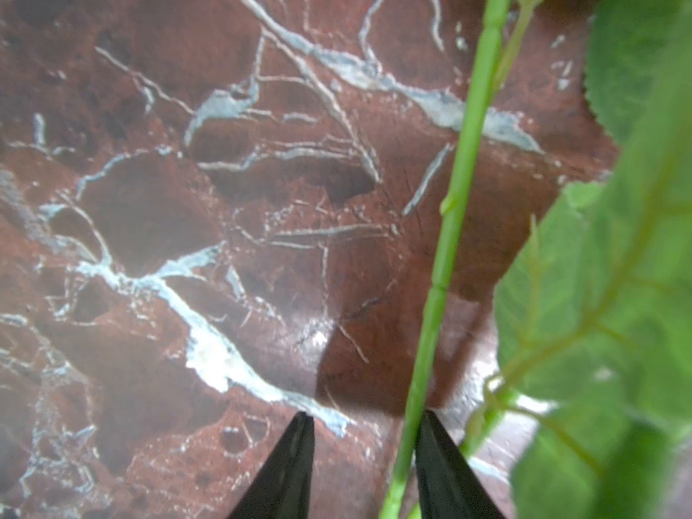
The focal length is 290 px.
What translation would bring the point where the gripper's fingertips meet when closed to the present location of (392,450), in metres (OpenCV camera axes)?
(0.011, 0.016, 0.011)

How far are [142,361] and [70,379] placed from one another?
0.038 m

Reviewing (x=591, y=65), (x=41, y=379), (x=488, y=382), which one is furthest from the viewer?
(x=41, y=379)

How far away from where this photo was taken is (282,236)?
9.5cm

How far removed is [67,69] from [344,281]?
4.20 inches

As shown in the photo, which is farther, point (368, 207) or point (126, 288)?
point (126, 288)

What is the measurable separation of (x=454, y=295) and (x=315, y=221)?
4.8 cm

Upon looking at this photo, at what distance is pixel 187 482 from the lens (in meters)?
0.130

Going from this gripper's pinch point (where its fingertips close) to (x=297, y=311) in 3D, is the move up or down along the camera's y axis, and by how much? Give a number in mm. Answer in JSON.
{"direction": "up", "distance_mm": 33}

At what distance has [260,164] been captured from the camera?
0.091 m

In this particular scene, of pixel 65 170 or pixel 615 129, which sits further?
pixel 65 170

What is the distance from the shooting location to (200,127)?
0.092 m

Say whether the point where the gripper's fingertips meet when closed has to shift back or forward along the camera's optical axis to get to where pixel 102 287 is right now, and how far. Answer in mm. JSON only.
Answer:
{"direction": "forward", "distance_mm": 18}

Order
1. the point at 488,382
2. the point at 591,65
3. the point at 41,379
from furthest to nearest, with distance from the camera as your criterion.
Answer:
the point at 41,379 > the point at 488,382 > the point at 591,65

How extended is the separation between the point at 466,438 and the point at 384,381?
3.4cm

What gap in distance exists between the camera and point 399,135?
0.266 feet

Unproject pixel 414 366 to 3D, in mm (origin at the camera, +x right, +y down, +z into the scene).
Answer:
(23, 34, 97)

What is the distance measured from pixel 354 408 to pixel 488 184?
0.083m

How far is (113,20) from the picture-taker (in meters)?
0.089

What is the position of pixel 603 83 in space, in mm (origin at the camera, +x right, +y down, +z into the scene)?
(63, -40, 67)

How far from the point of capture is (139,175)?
3.93 inches

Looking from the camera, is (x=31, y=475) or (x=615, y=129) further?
(x=31, y=475)

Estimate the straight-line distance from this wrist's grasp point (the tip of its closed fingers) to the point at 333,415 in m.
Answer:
0.016

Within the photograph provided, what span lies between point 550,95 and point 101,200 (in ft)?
0.464

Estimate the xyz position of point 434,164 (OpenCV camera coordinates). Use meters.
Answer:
(0.025, -0.025, 0.081)

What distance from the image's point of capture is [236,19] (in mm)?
83

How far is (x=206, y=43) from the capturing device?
0.086 metres
